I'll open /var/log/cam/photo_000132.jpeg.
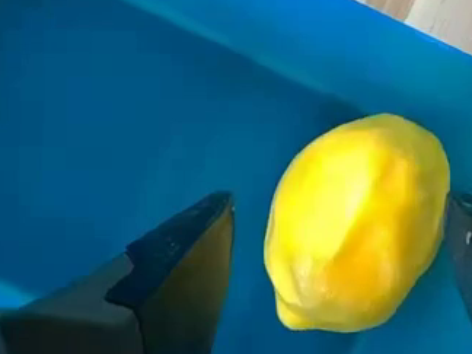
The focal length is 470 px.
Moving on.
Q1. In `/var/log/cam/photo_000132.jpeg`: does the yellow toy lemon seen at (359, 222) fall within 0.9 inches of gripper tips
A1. Yep

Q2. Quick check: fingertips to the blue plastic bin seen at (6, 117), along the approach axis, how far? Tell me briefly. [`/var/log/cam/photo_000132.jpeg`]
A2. About 2.1 inches, forward only.

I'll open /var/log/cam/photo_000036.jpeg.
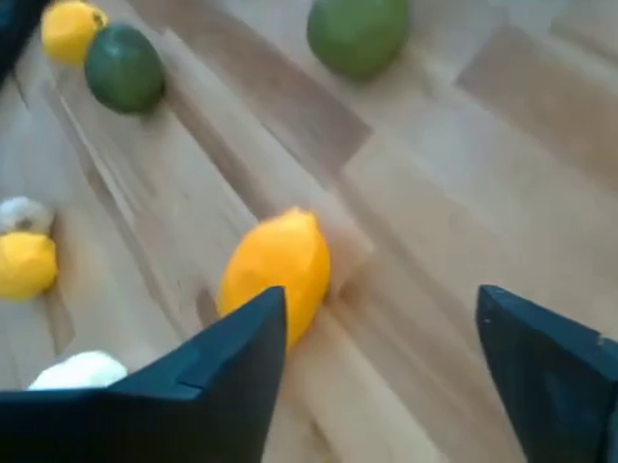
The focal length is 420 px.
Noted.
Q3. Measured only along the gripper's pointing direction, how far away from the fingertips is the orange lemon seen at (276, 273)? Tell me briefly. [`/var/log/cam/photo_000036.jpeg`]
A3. The orange lemon seen at (276, 273) is 3.0 inches ahead.

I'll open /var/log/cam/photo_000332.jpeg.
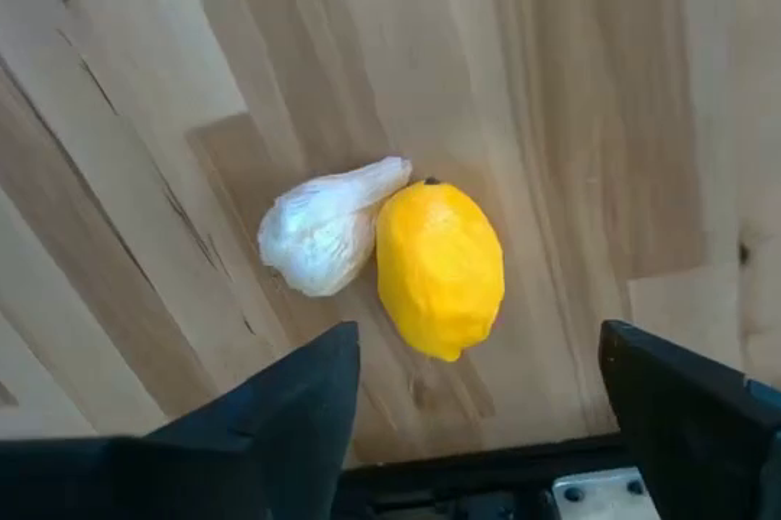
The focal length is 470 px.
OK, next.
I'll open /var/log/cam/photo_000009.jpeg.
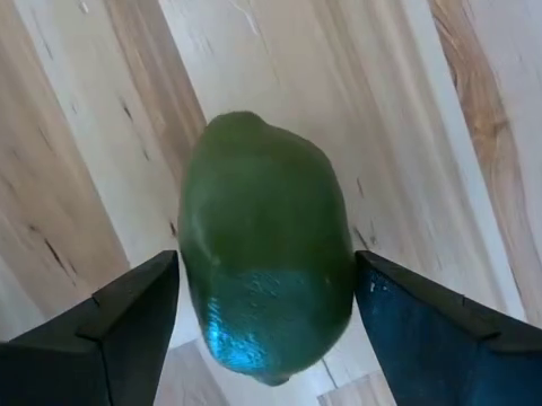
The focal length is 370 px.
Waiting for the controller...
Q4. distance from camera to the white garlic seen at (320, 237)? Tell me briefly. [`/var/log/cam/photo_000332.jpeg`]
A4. About 6.4 inches from the camera.

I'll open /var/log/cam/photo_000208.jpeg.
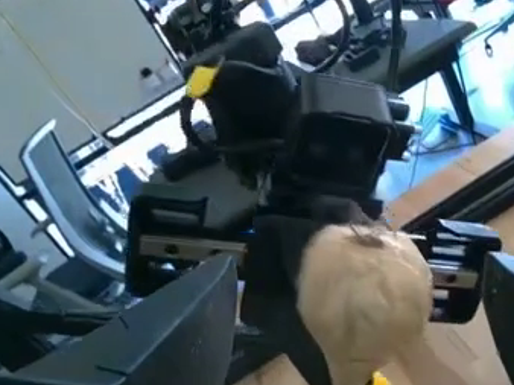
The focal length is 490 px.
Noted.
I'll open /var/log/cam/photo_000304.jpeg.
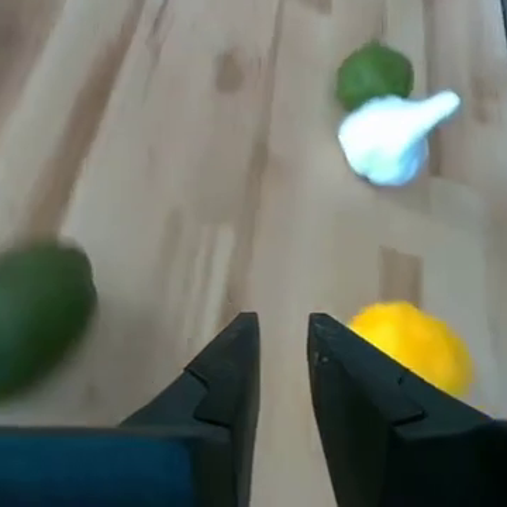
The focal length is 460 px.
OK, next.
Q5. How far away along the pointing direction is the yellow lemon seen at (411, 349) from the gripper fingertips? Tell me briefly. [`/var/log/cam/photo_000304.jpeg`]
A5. 3.8 inches in the pointing direction.

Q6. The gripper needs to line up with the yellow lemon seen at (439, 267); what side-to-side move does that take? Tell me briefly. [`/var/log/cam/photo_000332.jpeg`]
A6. Estimate: 0.5 inches to the left.

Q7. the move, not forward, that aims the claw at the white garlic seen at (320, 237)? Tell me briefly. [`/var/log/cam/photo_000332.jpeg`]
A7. Just 2.1 inches to the left and 0.2 inches up.

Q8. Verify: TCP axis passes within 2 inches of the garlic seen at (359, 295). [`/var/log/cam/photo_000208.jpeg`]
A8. Yep

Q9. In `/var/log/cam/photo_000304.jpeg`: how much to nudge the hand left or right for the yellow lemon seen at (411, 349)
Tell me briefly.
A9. That's 2.8 inches to the right.

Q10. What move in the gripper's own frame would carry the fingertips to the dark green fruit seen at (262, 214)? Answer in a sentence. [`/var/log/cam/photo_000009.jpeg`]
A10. Move 0.2 inches to the left, 0.9 inches up and 0.5 inches back.

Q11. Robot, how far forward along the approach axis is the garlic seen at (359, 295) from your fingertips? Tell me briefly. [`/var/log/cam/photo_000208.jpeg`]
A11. 1.6 inches more.

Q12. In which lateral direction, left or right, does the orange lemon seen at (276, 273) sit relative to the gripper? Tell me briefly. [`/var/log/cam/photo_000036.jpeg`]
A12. left

